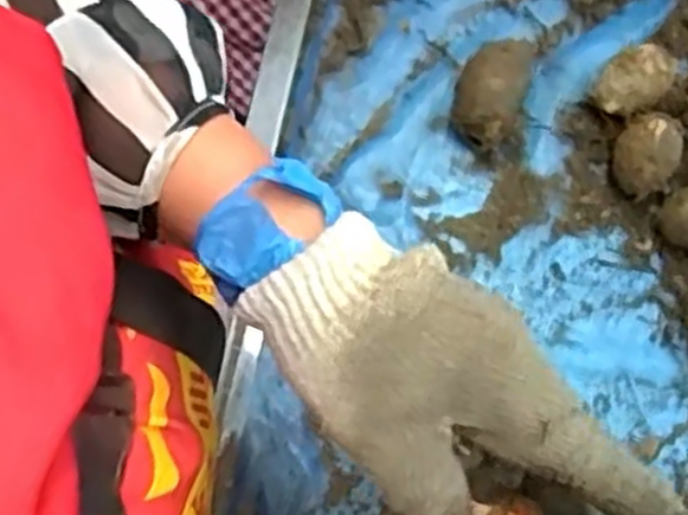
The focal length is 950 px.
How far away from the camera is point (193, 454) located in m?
0.366

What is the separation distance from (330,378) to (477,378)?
48 mm

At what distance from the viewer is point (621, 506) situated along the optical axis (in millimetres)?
300

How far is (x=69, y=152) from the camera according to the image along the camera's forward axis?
0.958ft

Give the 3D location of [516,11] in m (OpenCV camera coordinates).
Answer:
(0.103, -0.146, 0.572)

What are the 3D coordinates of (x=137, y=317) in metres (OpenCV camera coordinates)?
(-0.080, 0.024, 0.369)

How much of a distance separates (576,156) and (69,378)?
357 millimetres

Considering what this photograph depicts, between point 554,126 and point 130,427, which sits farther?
point 554,126

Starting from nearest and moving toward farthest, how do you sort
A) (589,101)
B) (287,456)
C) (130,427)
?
(130,427)
(287,456)
(589,101)

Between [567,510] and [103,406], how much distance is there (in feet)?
0.551

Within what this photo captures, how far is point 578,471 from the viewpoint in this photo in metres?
0.301

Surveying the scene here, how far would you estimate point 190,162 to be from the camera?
0.330 metres

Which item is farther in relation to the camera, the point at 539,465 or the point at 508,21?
the point at 508,21

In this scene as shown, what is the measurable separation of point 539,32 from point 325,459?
0.922ft

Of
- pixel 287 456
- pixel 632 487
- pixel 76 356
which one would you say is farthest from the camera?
pixel 287 456

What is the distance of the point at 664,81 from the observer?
51.8 cm

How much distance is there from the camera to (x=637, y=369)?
19.61 inches

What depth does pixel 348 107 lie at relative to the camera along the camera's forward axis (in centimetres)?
54.7

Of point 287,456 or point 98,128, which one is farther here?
point 287,456

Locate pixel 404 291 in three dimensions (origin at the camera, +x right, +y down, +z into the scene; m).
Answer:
(0.020, 0.011, 0.312)

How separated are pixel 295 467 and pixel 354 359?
0.187 meters

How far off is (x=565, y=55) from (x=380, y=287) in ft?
0.978

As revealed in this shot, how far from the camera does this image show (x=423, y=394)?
11.99 inches
